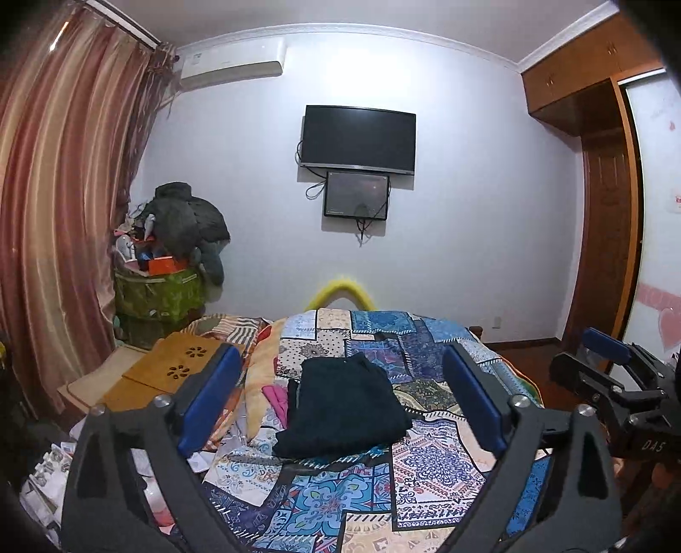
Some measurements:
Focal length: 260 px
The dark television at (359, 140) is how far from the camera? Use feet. Roughly 4.9 feet.
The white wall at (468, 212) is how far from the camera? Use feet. Roughly 5.4 feet.
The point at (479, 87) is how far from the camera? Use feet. Roughly 4.7 feet.
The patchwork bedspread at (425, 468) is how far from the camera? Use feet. Roughly 1.1 feet.
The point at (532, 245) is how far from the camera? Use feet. Roughly 5.6 feet.
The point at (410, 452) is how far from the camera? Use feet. Roughly 1.3 feet.
